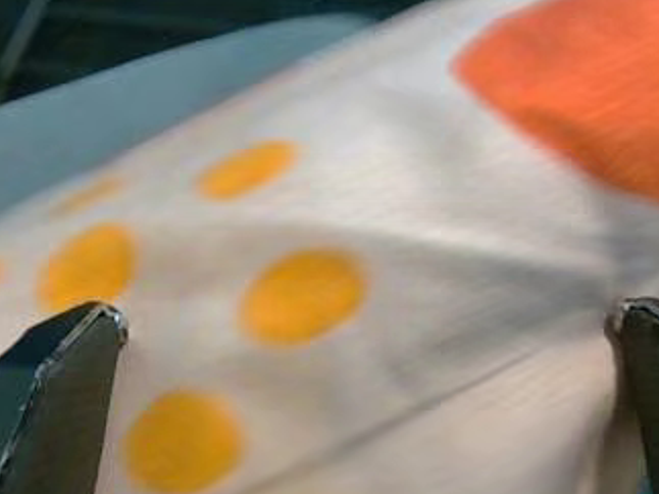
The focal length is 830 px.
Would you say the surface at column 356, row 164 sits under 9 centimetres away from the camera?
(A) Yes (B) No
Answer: (B)
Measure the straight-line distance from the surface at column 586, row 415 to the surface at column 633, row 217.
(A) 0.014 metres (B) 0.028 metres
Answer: (B)
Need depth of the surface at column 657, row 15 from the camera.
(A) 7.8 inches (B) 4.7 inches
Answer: (B)
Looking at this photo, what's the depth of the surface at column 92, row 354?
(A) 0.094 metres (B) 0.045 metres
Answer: (A)
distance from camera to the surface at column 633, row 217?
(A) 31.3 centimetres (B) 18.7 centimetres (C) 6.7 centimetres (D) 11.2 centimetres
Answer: (D)
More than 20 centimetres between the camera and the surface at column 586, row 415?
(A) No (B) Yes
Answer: (A)
